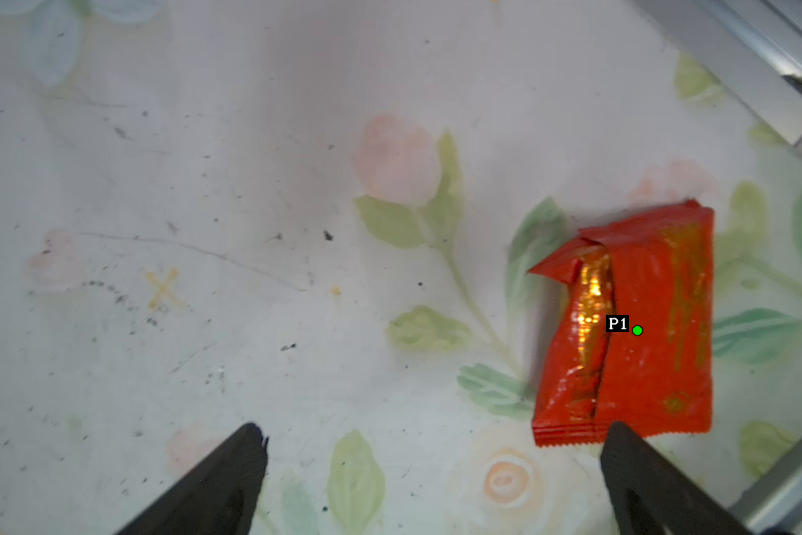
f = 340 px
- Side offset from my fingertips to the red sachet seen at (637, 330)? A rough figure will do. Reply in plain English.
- Taken left-right from the claw, the red sachet seen at (637, 330) is located 9 cm right.
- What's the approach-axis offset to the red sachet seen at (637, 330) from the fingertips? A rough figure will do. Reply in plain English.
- Measured along the approach axis, the fingertips are short of the red sachet seen at (637, 330) by 5 cm.
